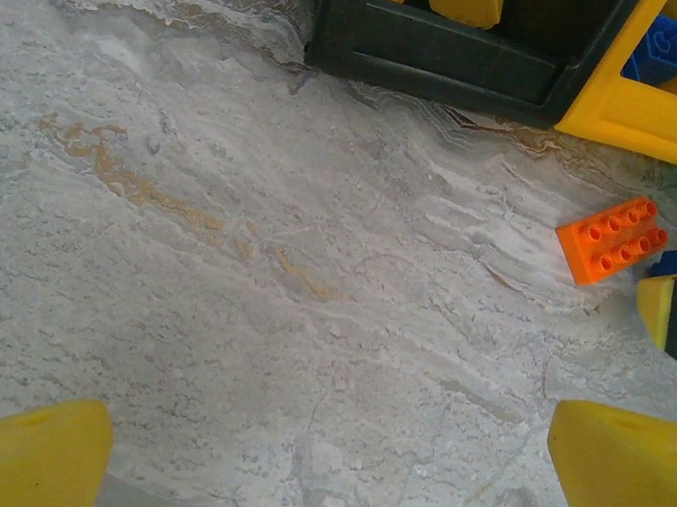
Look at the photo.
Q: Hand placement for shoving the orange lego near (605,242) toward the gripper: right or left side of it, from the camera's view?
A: Right.
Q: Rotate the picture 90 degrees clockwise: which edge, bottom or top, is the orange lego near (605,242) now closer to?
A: Bottom.
